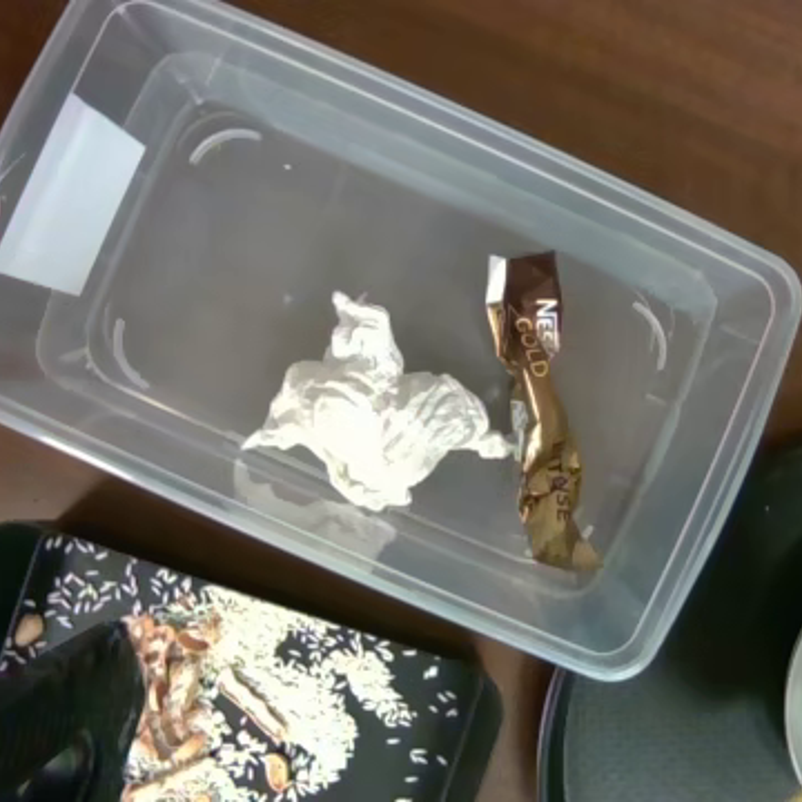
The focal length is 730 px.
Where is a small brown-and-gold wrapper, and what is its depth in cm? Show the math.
Pixel: (524, 288)
Endpoints: (518, 260), (563, 566)
Size in pixels = √((563 − 518)² + (566 − 260)²) = 309 px
Actual size ≈ 15.1 cm
Depth = focal length × actual size ÷ size in pixels = 730 × 15.1 ÷ 309 = 35.7 cm
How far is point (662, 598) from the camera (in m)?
0.294
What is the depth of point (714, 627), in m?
0.393
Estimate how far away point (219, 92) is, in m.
0.376
